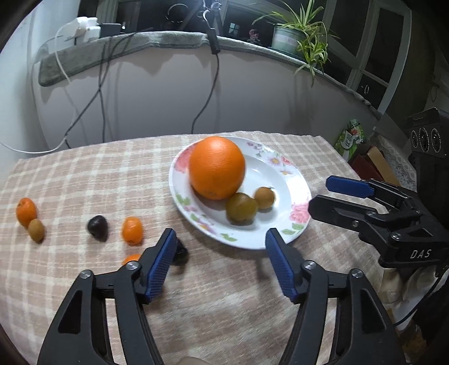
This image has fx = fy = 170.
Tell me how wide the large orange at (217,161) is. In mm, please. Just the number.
60
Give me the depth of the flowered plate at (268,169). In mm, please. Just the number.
252
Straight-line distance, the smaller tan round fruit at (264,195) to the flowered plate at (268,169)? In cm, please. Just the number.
7.0
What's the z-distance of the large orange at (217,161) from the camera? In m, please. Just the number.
0.169
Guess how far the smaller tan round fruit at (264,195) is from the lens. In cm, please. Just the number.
19.6
